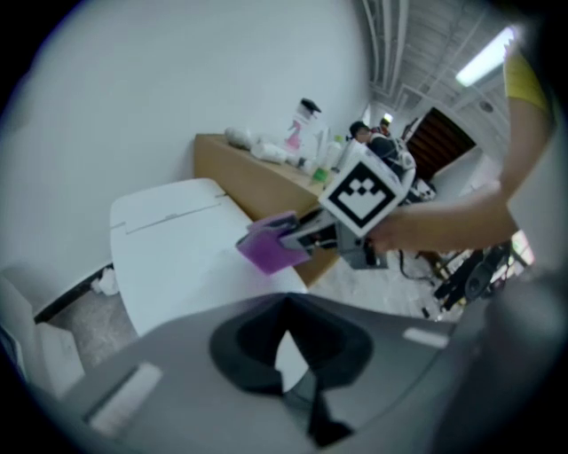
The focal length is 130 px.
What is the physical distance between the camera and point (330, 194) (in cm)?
13.0

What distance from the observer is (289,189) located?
0.360m

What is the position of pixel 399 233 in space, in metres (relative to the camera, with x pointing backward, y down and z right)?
(-0.126, 0.006, 0.131)

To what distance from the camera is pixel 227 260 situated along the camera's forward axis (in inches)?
11.84

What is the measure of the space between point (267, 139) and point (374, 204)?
2.415 feet

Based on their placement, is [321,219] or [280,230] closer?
[321,219]

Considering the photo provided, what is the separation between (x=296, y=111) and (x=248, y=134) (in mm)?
770

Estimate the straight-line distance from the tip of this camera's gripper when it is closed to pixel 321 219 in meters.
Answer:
0.098

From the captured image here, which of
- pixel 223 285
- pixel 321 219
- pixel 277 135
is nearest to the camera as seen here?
pixel 321 219

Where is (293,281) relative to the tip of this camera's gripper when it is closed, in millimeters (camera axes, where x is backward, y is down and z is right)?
(-214, 82, 13)

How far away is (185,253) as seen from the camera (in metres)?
0.267

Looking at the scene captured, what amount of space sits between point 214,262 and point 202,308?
0.341 ft

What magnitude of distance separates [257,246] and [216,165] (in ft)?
1.460

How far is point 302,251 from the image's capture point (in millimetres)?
246

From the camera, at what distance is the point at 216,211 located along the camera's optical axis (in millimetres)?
400

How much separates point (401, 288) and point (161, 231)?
1942mm

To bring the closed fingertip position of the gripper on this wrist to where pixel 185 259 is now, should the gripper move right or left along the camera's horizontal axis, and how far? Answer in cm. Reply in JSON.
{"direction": "left", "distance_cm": 23.3}

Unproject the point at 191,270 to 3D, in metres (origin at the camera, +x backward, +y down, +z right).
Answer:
(-0.248, 0.091, -0.202)

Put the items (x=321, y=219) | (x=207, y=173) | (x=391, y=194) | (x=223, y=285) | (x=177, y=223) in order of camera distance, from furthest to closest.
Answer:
(x=207, y=173)
(x=177, y=223)
(x=223, y=285)
(x=321, y=219)
(x=391, y=194)

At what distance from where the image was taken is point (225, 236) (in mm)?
347

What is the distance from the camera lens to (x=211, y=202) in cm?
41.6

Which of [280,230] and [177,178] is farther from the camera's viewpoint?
[177,178]

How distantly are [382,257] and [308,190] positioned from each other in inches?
9.13

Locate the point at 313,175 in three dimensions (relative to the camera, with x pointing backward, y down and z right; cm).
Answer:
(-51.4, -21.4, 11.5)

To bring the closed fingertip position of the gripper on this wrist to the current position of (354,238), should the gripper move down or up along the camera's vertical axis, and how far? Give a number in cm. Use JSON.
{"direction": "up", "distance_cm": 4.2}

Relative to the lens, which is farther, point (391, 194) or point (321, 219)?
point (321, 219)

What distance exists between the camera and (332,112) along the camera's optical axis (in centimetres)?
135.5
